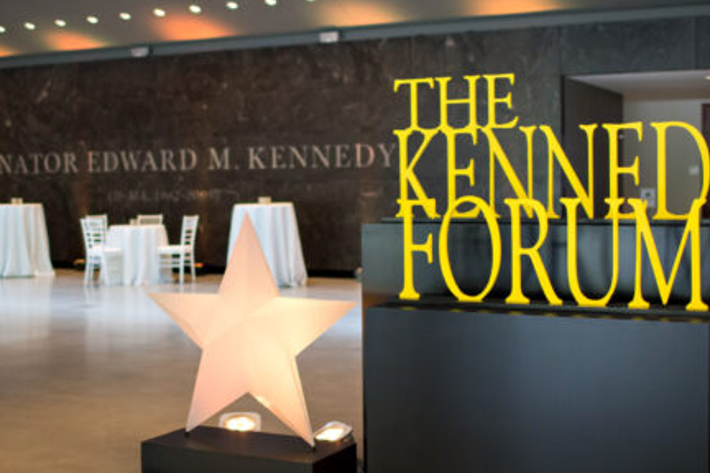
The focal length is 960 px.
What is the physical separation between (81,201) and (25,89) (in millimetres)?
1959

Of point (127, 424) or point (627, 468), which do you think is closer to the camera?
point (627, 468)

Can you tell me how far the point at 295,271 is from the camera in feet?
37.3

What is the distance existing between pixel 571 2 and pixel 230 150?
4928 millimetres

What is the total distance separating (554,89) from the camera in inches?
444

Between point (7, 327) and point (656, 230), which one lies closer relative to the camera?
point (656, 230)

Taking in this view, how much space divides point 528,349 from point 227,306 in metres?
1.32

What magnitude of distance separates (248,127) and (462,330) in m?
10.1

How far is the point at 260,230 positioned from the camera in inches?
434

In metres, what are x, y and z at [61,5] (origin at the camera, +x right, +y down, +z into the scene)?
(-3.80, -2.99, 12.43)

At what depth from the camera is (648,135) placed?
14.3 metres

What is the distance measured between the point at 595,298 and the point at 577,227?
26 cm

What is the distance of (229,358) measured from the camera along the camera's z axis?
3876 millimetres

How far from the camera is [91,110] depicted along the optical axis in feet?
45.9

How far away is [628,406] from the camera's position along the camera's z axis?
2960 millimetres

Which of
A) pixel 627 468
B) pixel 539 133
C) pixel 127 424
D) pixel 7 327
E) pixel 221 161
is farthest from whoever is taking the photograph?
pixel 221 161

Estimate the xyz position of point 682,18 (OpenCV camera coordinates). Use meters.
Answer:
(3.64, -2.42, 10.72)

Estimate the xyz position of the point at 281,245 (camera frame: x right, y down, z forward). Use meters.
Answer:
(-0.85, 0.11, 11.19)

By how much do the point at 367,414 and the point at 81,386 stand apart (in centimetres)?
275

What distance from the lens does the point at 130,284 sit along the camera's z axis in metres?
11.5

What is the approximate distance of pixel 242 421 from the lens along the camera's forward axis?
4014 mm

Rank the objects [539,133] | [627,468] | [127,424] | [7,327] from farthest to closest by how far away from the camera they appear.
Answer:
[539,133] → [7,327] → [127,424] → [627,468]

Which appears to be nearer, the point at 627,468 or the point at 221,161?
the point at 627,468
